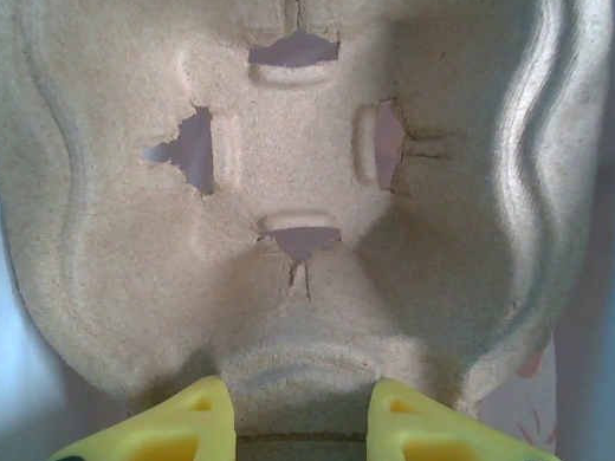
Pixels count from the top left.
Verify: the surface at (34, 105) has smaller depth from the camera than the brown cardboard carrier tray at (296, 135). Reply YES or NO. YES.
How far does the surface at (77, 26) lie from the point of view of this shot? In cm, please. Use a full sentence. The surface at (77, 26) sits 8.0 centimeters from the camera.
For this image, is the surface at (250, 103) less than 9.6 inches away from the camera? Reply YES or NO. YES.
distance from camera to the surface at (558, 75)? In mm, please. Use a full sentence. The range from the camera to the surface at (558, 75) is 78 millimeters.
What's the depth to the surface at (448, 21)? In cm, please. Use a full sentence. Looking through the camera, the surface at (448, 21) is about 9.4 centimeters away.
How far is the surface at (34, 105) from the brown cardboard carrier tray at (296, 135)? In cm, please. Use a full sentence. From the surface at (34, 105) to the brown cardboard carrier tray at (296, 135) it is 5.8 centimeters.
